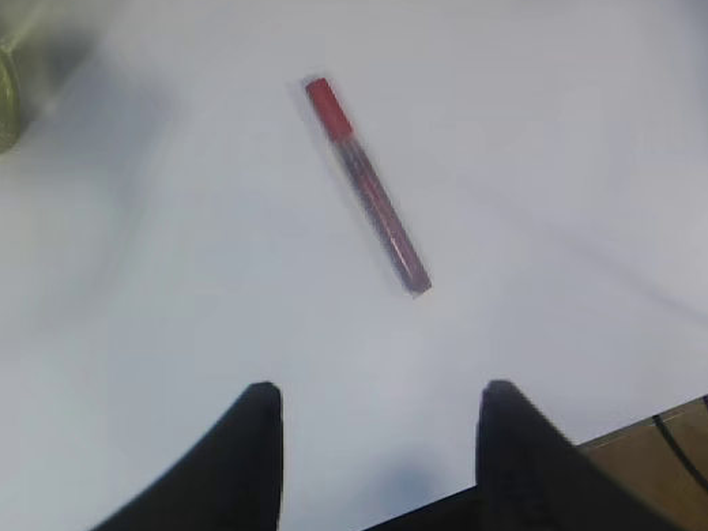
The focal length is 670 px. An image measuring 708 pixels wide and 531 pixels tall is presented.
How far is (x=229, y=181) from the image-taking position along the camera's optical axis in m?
0.362

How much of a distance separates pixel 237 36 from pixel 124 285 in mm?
145

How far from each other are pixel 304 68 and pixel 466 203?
118mm

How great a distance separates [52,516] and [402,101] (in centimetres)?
29.1

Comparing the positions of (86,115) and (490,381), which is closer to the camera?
(86,115)

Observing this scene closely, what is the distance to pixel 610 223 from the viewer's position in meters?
0.402

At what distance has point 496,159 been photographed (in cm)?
38.6

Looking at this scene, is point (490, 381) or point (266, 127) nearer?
point (266, 127)

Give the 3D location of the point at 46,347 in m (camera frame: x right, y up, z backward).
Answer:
(-0.158, -0.042, -0.353)

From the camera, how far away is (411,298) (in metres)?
0.385

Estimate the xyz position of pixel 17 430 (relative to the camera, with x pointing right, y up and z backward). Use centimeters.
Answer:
(-17.3, -8.5, -35.4)

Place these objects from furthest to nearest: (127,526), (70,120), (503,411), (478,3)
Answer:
(478,3) > (70,120) > (503,411) > (127,526)

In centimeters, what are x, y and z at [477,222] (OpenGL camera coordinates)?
(7.2, 2.5, -38.8)

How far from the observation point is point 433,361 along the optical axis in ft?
1.282

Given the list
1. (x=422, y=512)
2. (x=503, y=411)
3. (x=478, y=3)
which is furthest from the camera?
(x=422, y=512)

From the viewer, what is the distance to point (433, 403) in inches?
15.47

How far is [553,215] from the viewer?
0.395m

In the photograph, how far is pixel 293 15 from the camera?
0.360 meters

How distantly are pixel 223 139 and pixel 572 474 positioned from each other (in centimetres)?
30.5

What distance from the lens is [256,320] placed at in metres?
0.371

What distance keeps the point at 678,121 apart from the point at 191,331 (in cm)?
31.3

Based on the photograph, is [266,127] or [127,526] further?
[266,127]

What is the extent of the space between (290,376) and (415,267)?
9.3 cm
